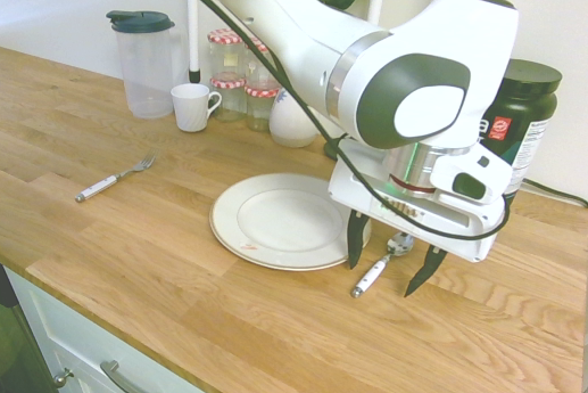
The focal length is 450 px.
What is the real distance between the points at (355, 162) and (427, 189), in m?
0.09
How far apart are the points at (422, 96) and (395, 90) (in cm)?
2.6
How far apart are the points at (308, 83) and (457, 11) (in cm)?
13.4
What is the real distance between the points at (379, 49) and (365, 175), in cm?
19.1
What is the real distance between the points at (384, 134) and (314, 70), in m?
0.10
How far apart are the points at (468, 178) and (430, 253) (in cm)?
11.8
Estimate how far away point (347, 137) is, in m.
0.54
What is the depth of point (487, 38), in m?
0.38
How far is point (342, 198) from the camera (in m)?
0.57
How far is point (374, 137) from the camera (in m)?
0.39
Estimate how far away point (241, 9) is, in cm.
38.7
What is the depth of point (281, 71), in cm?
46.7
